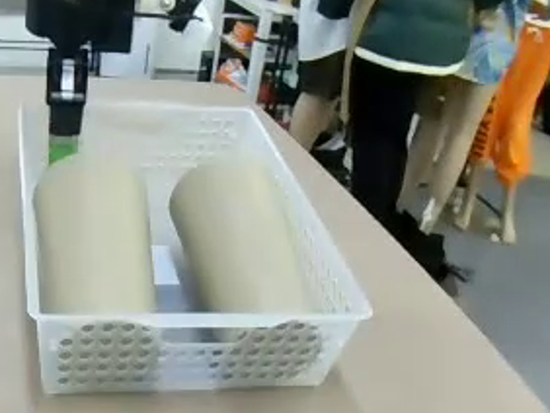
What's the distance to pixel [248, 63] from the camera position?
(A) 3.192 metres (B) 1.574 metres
A
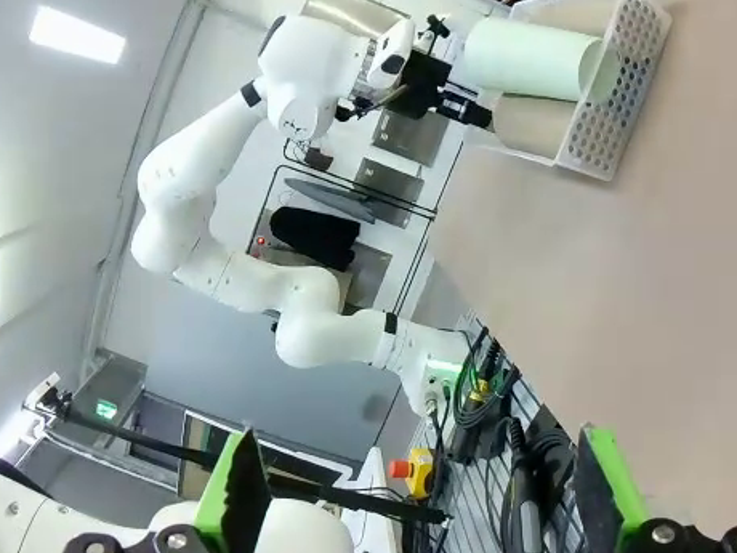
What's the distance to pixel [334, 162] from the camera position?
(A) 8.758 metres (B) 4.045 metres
B
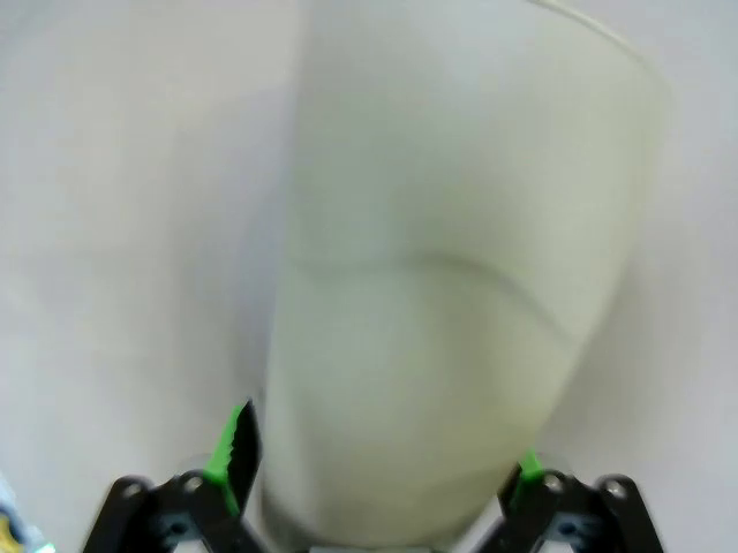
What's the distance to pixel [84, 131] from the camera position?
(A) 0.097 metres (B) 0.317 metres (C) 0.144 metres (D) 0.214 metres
C
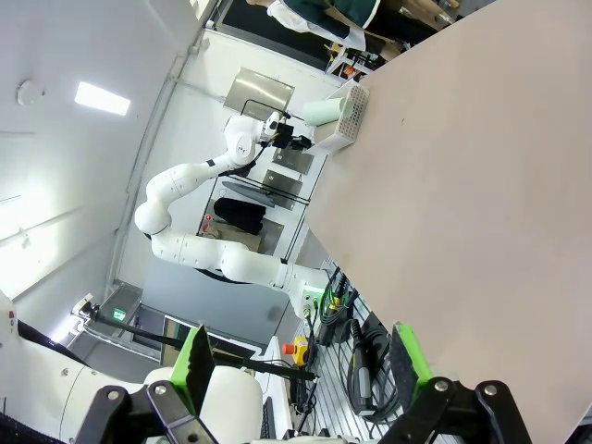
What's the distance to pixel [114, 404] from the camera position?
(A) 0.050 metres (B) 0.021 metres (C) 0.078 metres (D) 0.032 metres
C
